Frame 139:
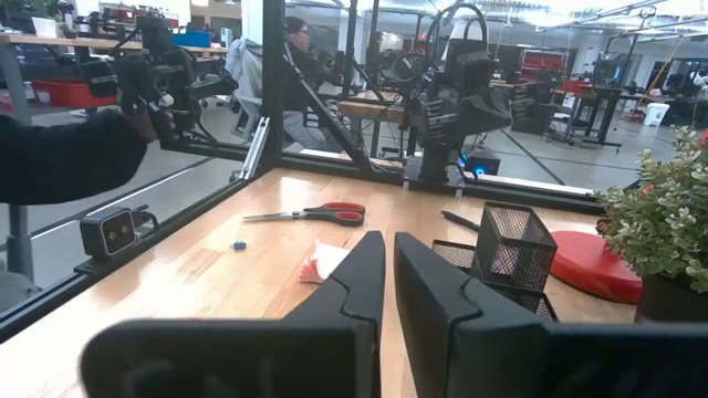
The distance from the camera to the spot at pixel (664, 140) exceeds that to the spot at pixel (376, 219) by 349 cm.
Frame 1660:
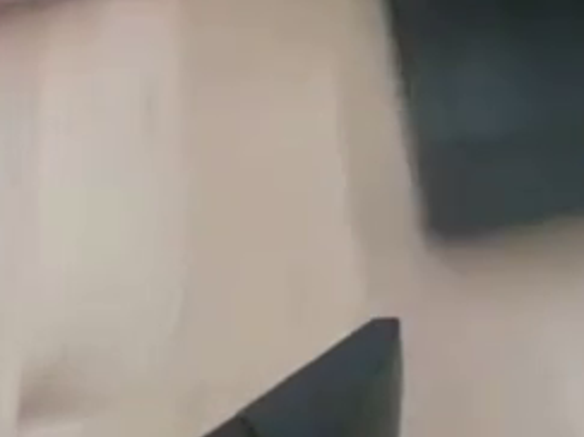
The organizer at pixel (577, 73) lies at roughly 23 cm from the camera.
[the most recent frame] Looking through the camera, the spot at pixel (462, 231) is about 21 cm away.
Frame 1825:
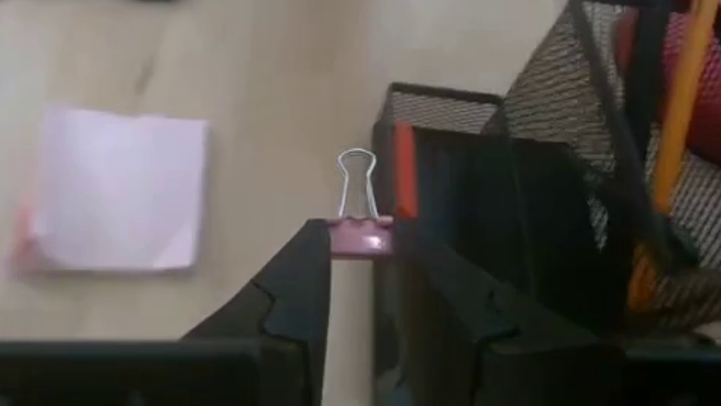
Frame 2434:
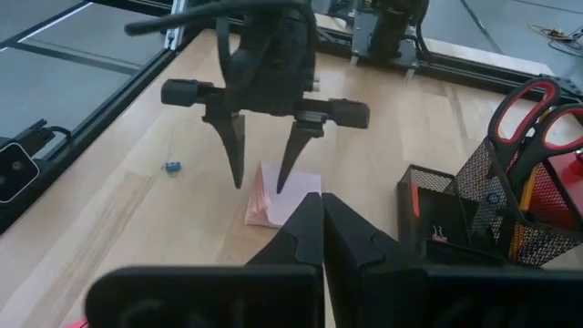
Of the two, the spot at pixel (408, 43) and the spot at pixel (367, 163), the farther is the spot at pixel (408, 43).
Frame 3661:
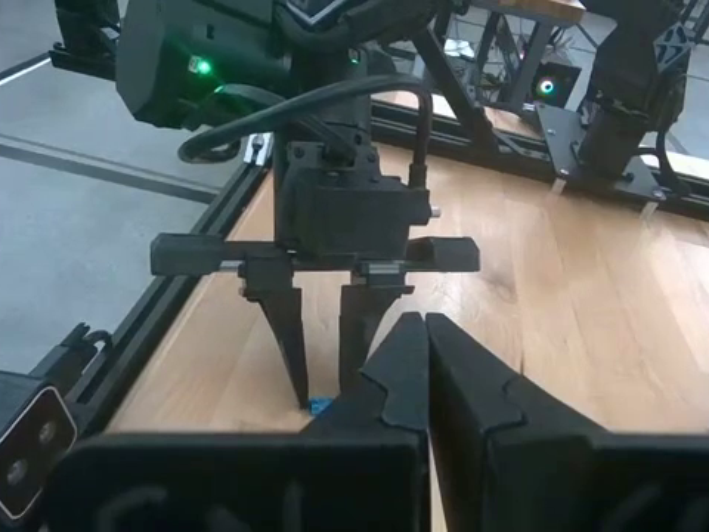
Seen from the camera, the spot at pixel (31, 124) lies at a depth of 200 cm.
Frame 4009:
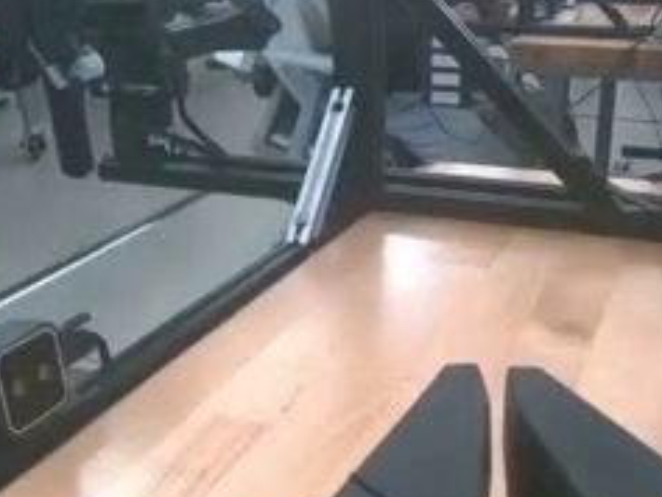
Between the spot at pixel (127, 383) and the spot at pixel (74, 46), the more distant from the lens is the spot at pixel (74, 46).
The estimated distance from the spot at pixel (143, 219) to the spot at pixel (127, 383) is 310 cm.
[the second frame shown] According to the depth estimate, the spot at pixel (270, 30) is 26 cm from the camera.
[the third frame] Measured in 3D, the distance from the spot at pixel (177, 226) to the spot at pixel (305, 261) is 13 cm.
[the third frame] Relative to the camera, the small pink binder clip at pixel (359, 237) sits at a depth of 11 cm.
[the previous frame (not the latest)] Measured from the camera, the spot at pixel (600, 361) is 34 cm away.
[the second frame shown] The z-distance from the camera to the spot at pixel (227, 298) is 22 cm.
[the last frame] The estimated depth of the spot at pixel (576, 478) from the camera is 8 cm.
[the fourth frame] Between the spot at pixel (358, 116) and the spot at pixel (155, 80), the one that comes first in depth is the spot at pixel (358, 116).
